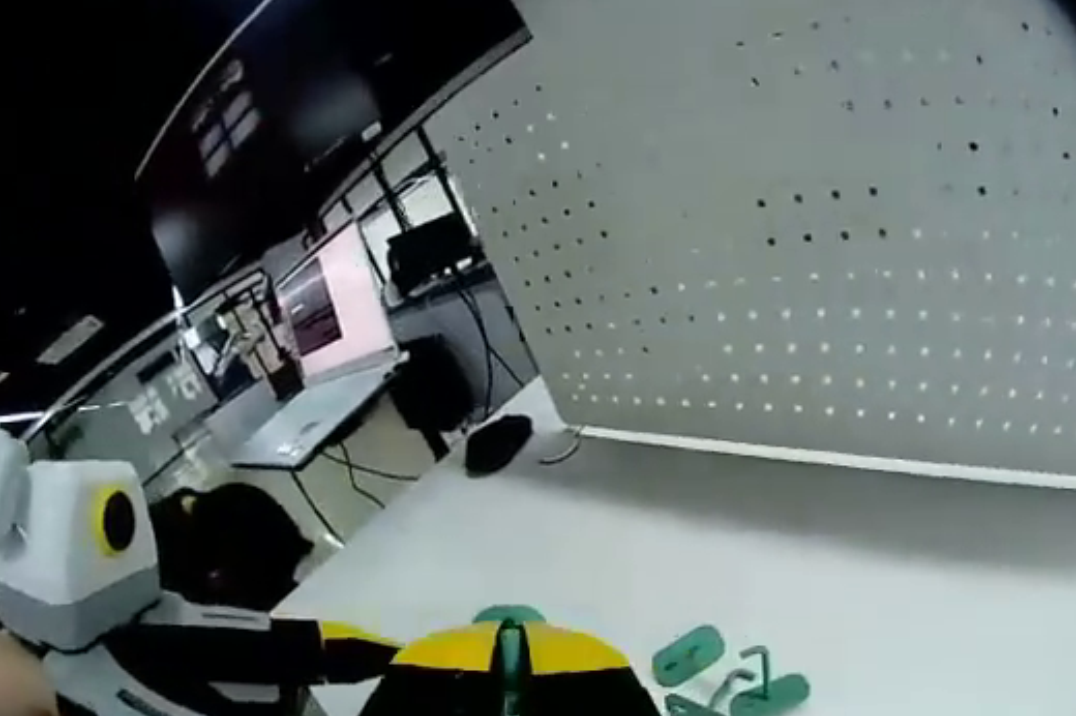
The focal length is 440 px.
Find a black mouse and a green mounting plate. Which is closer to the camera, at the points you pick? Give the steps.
Black mouse: at (491, 448), depth ≈ 52.5 cm
Green mounting plate: at (698, 648), depth ≈ 21.0 cm
Comparison: 21.0 < 52.5
Closer to the camera: green mounting plate
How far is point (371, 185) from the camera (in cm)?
499.3
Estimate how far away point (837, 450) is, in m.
0.270
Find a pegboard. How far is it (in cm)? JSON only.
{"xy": [799, 168], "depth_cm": 18.5}
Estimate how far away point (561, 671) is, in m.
0.078
